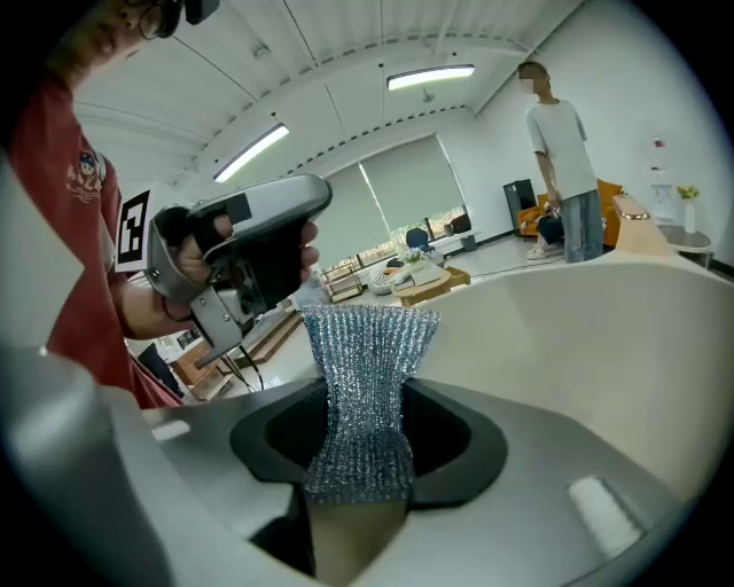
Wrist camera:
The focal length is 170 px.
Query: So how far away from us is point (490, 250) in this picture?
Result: Depth: 104.3 in.
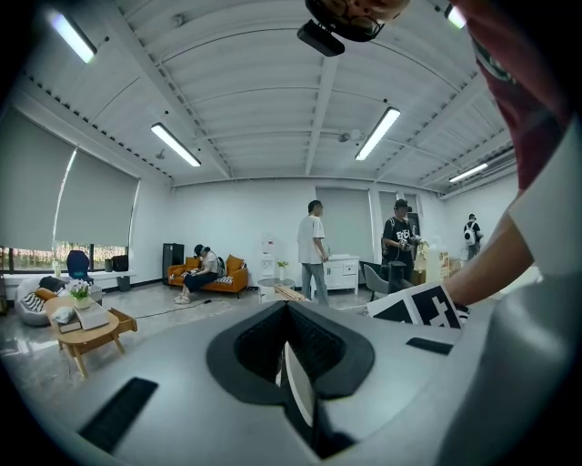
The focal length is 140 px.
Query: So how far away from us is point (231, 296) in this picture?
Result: Depth: 95.0 in.
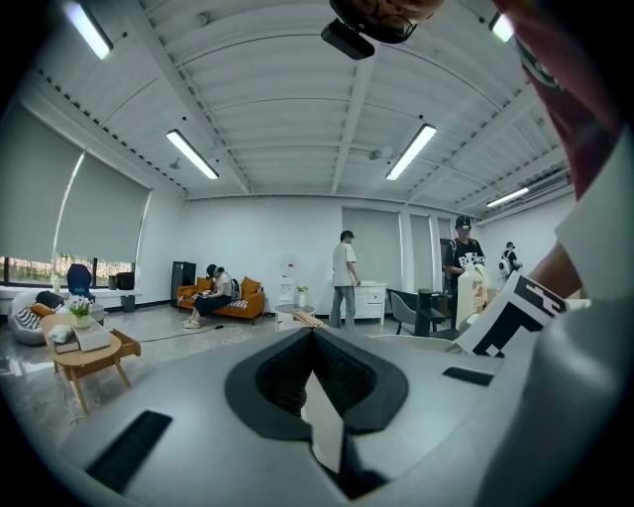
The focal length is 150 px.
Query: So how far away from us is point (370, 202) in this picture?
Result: Depth: 128.0 in.
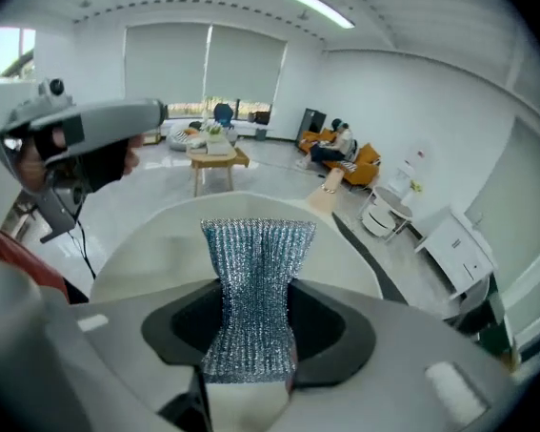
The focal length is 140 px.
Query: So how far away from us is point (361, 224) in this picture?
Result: Depth: 68.7 in.
